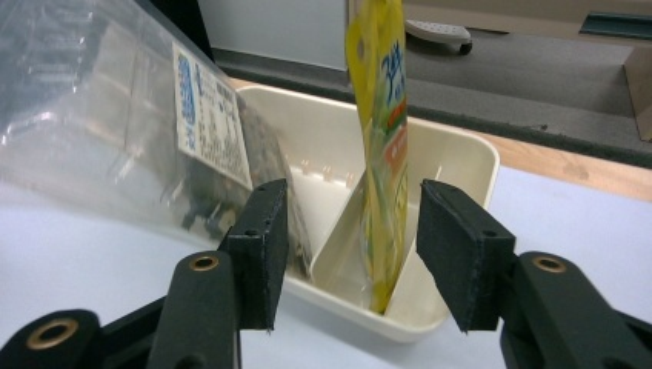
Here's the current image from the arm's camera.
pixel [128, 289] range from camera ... 0.282 metres
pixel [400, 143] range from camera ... 0.191 metres
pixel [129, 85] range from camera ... 0.165 metres
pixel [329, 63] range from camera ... 1.513 metres
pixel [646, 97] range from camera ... 1.227 metres
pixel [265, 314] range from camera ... 0.075 metres
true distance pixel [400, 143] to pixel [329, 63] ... 1.421 metres
